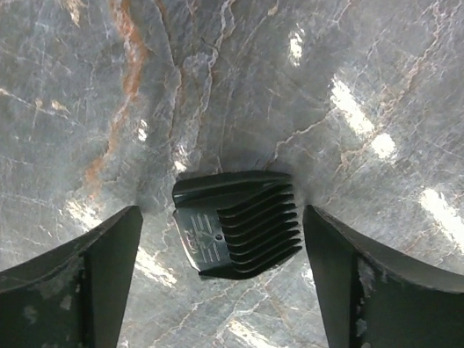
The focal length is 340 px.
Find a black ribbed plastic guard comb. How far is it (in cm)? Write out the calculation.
Pixel: (237, 223)
Opposite edges: (180, 234), (296, 216)
Span in the image = sqrt((296 - 180)^2 + (234 - 216)^2) = 117 px
True span: about 5.0 cm
Distance = focal length * true span / span in the image = 340 * 5.0 / 117 = 14.5 cm
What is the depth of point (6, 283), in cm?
7.1
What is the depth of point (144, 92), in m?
0.13
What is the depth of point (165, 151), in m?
0.14
